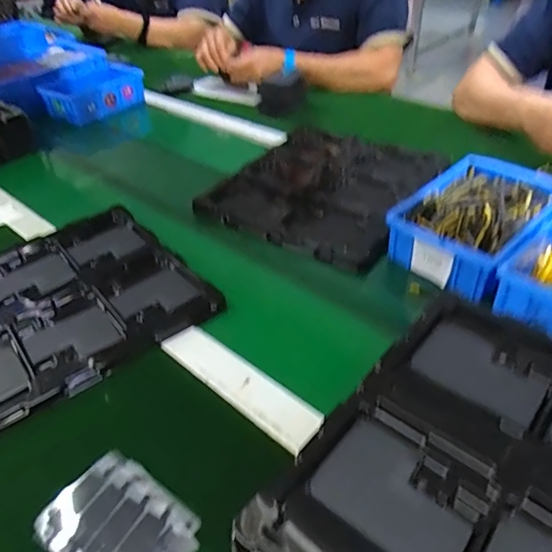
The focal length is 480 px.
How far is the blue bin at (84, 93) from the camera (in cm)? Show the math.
Opposite edges: (46, 110), (143, 76)
Real size ≈ 23.2 cm
Apparent size = √((143 − 46)² + (110 − 76)²) = 103 px
Distance from the camera = focal length × real size / apparent size = 480 × 23.2 / 103 = 108.1 cm
